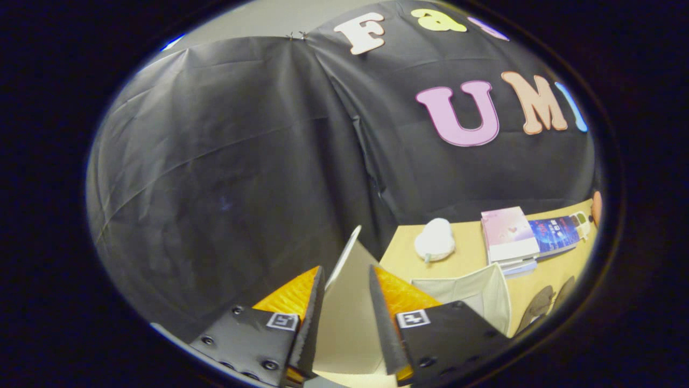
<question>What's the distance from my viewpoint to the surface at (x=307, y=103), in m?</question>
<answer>0.548 m from the camera.</answer>
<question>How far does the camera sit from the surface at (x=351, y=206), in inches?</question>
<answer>Roughly 28.9 in.</answer>
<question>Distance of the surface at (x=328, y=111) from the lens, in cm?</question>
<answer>Roughly 64.2 cm.</answer>
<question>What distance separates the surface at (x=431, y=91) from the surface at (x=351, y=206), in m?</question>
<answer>Just about 0.655 m.</answer>
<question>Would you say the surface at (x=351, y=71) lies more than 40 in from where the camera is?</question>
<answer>no</answer>
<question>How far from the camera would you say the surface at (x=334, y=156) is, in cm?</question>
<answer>The depth is 66.9 cm.</answer>
